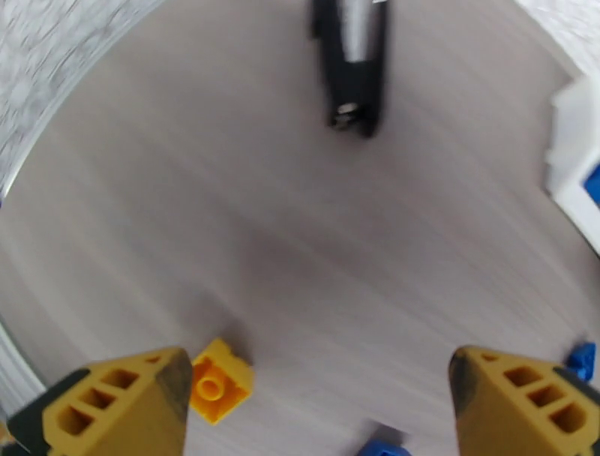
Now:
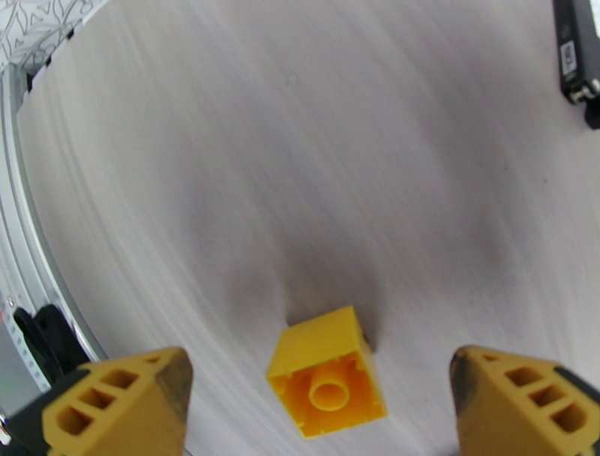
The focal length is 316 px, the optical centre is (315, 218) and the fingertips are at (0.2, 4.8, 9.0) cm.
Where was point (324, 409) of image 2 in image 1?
[211, 399]
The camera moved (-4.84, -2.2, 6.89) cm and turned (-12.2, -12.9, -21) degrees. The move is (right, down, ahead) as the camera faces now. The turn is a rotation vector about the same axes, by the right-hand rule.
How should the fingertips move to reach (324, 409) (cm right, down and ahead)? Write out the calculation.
In image 1: (211, 399)
Lens distortion: small
Without the rotation = (211, 399) rotated by (12.2, 12.9, 21) degrees = (251, 282)
Shift in y = 282 - 409 = -127 px
Pixels from centre = 282 - 218 = 64 px
Depth = (focal length * move down - pixels from centre * move ahead) / shift = (316 * (-2.2) - 64 * 6.89) / (-127) = (-695.2 - 440.96) / (-127) = -1136.16 / (-127) = 8.9 cm
Right of the camera ~ 0.3 cm
Down from the camera ~ 6.3 cm
From the fingertips = (right, down, depth) - fingertips = (0.3, 6.3, 8.9) - (0.2, 4.8, 9.0) = (0.1, 1.5, -0.1) cm
Between the fingers? maybe
